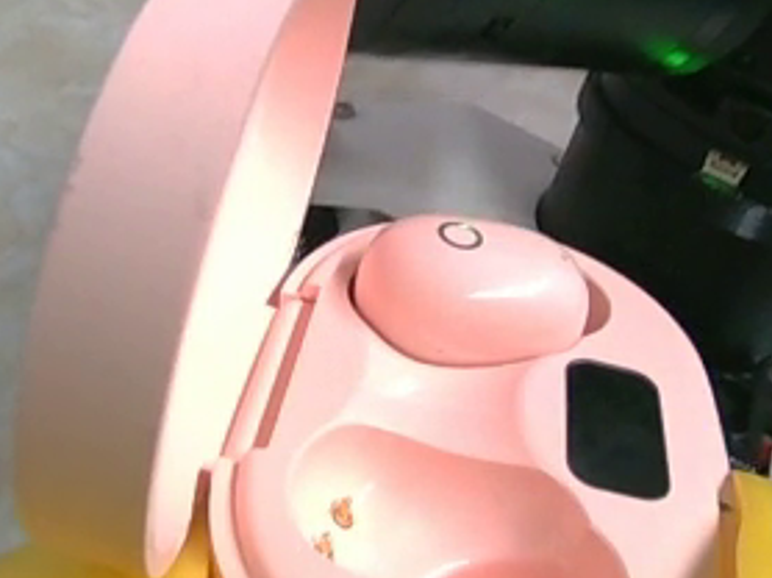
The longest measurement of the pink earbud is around 20mm.
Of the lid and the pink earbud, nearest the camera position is the lid.
